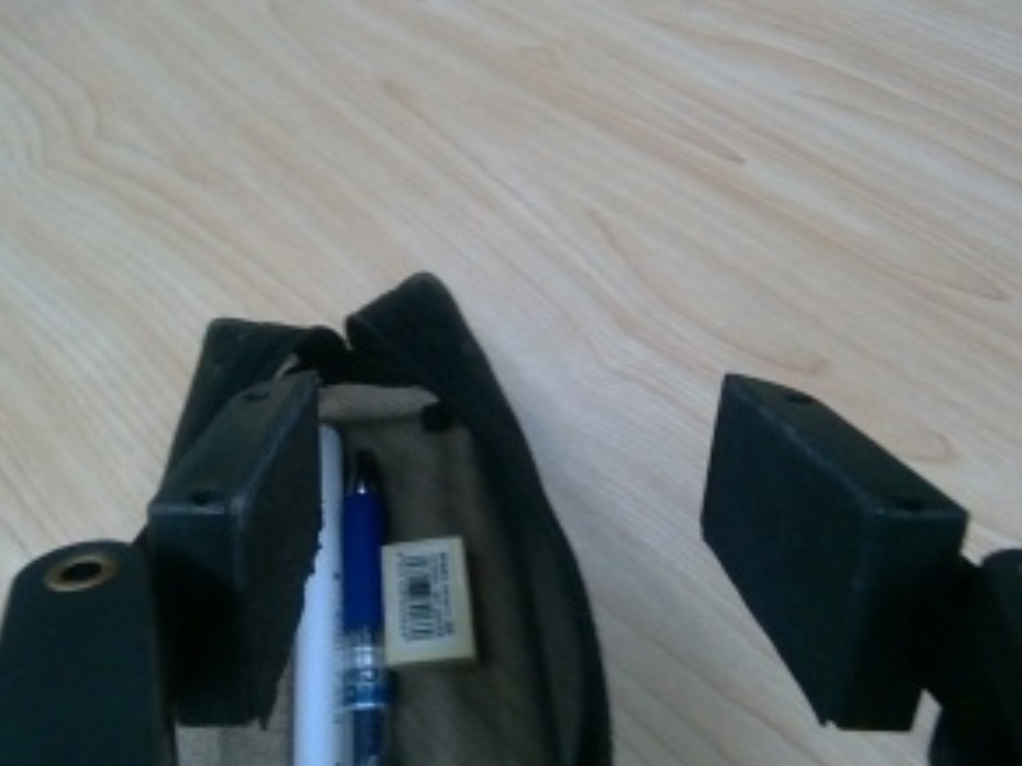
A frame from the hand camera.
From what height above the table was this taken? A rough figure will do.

21 centimetres

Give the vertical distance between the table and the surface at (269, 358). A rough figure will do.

6 centimetres

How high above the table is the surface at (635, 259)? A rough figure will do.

0 centimetres

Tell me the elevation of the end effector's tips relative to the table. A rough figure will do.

11 centimetres

